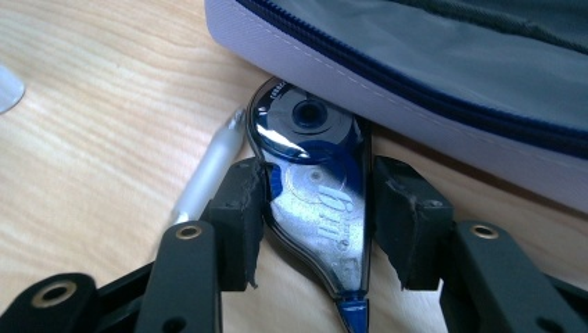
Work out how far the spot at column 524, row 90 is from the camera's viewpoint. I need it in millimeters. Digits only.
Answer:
123
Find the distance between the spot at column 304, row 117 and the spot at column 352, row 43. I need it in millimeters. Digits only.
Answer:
49
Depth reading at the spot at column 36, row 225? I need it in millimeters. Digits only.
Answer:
116
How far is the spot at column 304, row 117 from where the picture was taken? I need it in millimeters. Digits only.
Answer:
99
